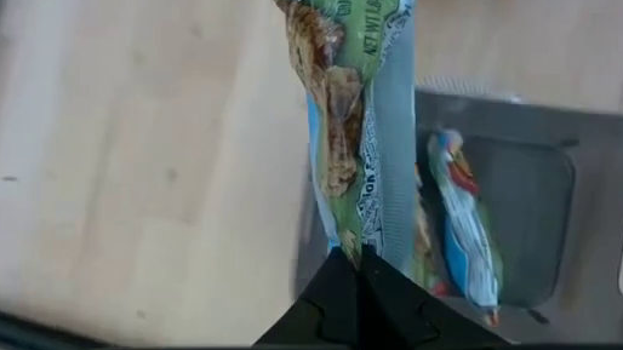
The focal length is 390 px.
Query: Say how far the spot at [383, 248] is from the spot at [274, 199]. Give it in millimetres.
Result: 201
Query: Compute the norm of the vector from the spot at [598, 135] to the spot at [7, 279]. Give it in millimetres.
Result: 482
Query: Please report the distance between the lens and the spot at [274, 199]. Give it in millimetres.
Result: 308
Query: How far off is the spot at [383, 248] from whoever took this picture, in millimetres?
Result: 114
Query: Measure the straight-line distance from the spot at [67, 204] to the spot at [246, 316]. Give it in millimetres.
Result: 173
